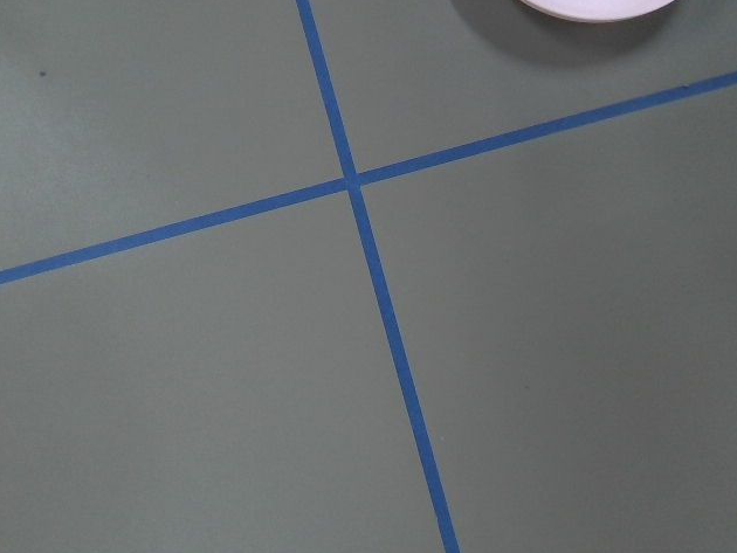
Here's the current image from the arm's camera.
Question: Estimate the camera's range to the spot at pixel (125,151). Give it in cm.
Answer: 43.1 cm

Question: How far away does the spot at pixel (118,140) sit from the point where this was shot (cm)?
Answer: 43.2 cm

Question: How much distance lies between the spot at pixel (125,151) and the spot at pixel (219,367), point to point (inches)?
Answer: 7.4 in

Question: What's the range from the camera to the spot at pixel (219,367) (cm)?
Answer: 41.3 cm

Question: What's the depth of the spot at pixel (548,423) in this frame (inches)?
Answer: 15.7 in

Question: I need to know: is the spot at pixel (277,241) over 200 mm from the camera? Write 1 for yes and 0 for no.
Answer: 1

